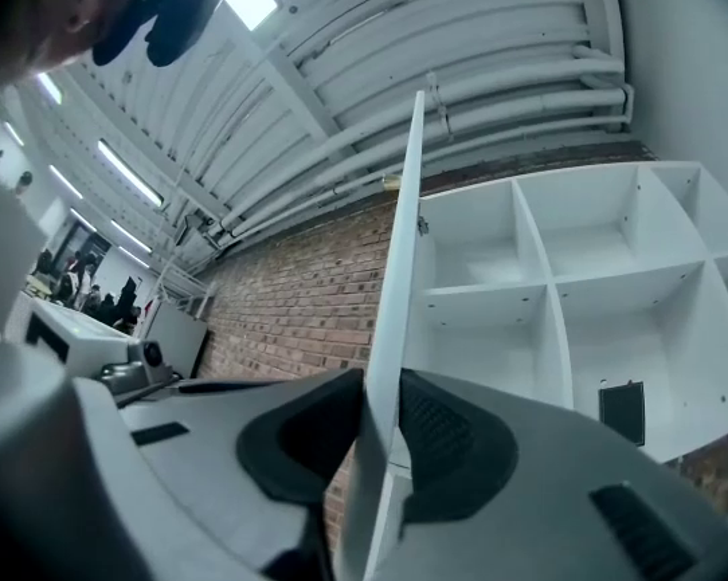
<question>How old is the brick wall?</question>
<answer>I can't tell the wall's age from the photo.</answer>
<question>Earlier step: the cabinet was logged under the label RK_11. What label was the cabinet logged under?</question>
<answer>RK_11</answer>
<question>What depth would a depth sensor at the camera report for the spot at (546,232)?</question>
<answer>It's roughly 0.501 metres from the lens.</answer>
<question>Let me check the distance from the open cabinet door @ (394,297) to the spot at (517,224).</question>
<answer>Roughly 0.568 metres.</answer>
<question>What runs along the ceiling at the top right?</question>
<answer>Those are white pipes.</answer>
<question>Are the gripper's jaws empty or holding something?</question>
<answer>Holding a white panel</answer>
<question>Less than 1 metre from the camera: is that where the spot at (222,274) is? Reply YES or NO.</question>
<answer>NO</answer>
<question>Are the camera and the open cabinet door @ (394,297) separated by more than 0.26 metres? Reply YES or NO.</question>
<answer>NO</answer>
